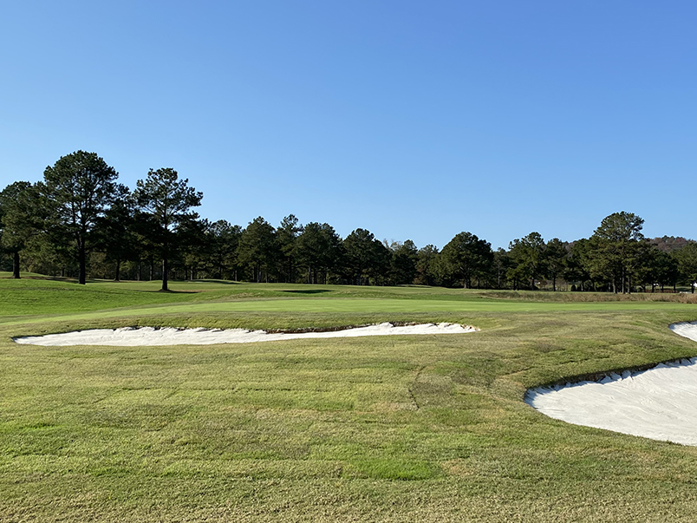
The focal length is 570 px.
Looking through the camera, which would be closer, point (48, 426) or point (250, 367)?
point (48, 426)

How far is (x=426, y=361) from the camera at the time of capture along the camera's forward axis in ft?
36.1

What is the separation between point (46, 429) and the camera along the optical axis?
680cm

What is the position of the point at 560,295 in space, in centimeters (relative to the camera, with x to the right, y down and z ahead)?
(1695, 276, 4434)

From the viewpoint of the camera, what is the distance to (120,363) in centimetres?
1104

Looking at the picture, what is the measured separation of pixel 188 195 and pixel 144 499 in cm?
4838

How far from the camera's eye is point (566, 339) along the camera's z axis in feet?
46.5

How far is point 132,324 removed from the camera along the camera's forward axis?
63.5ft

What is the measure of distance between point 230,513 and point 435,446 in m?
2.62

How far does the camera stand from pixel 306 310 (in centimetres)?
2217

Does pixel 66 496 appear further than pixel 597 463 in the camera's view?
No

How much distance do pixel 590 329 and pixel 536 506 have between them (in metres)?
12.5

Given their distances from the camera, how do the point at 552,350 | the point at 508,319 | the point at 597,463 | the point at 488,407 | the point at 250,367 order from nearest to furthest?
the point at 597,463 < the point at 488,407 < the point at 250,367 < the point at 552,350 < the point at 508,319

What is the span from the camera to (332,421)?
24.0ft

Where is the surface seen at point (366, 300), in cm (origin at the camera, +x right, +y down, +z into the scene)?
(99, 215, 3038)

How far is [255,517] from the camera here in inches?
180

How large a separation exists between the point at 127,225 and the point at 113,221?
3.92 feet

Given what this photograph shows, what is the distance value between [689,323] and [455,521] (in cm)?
1917

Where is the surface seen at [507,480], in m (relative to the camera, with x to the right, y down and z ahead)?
(1.55, 2.13, 5.37)

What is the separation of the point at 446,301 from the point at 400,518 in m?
24.4

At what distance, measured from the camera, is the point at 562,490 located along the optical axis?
514 centimetres

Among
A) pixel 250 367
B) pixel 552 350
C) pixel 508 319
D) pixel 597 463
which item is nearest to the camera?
pixel 597 463

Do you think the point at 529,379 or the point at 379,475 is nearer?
the point at 379,475
